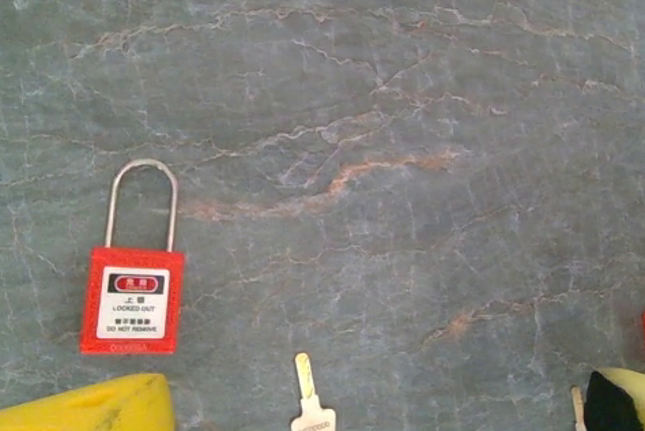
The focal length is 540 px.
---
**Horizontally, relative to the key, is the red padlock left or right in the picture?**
left

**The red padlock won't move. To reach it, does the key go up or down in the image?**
up

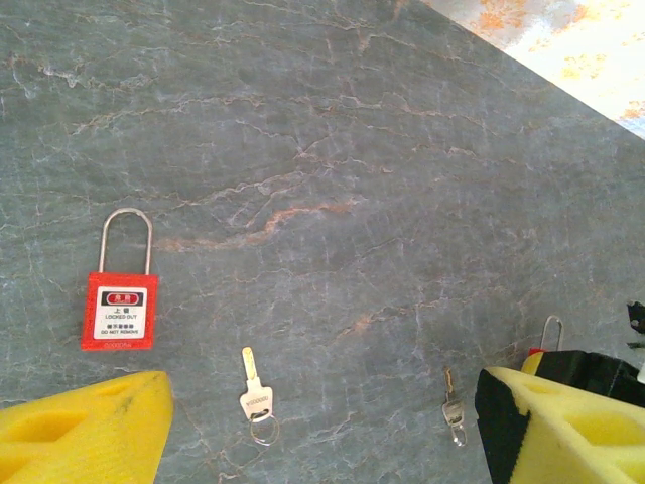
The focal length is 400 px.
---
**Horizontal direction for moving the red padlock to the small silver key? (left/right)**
right

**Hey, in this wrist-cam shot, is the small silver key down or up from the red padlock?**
down

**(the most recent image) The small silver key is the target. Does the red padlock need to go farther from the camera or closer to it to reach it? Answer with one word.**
farther

